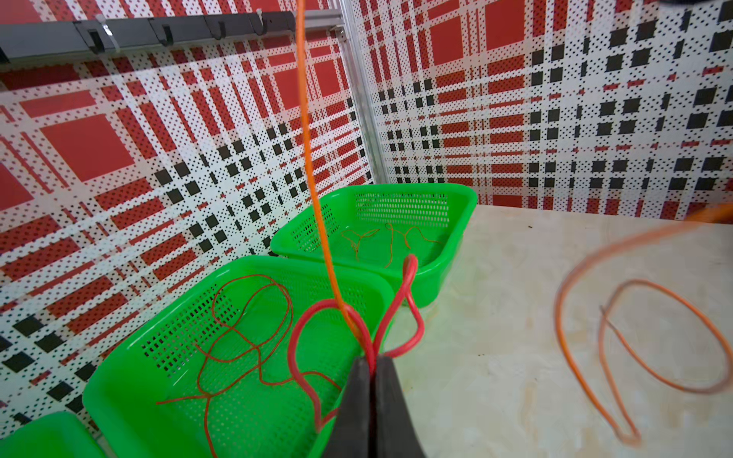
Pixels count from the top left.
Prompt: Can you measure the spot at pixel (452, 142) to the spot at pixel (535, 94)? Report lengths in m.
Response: approximately 0.191 m

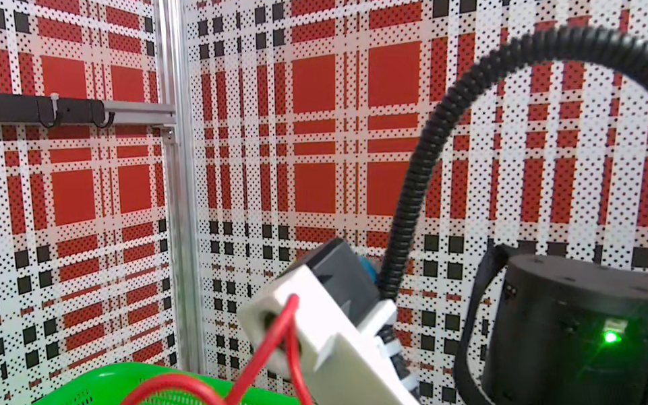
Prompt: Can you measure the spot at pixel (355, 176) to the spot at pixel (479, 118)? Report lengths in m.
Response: approximately 0.170 m

